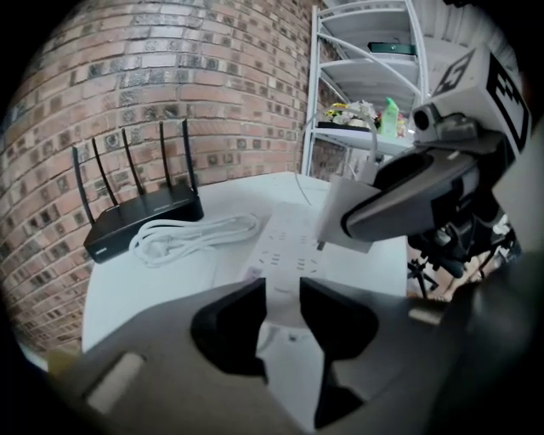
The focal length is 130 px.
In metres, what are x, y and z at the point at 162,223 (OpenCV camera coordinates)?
(-0.160, 0.009, 0.144)

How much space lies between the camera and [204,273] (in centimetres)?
14.0

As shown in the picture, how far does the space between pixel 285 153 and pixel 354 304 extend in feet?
2.354

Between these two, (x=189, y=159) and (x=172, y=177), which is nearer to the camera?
(x=189, y=159)

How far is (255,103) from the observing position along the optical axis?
0.422 metres

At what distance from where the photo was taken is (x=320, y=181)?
0.561 meters

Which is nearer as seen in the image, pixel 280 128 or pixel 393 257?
pixel 393 257

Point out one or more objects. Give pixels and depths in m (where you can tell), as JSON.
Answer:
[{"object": "charger", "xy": [340, 213], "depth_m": 0.088}, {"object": "metal shelf rack", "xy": [366, 85]}]

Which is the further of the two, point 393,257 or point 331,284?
point 393,257

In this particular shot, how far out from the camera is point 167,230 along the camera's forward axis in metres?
0.143

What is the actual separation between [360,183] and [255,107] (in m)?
0.575

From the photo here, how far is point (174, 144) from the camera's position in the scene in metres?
0.308

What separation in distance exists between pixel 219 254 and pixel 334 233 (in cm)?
15.1

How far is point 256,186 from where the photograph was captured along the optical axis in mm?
444

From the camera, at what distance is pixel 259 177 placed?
0.554m

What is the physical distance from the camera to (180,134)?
12.11 inches

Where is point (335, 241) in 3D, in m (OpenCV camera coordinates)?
(0.047, 0.020, 0.098)

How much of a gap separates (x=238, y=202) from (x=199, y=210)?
108 millimetres
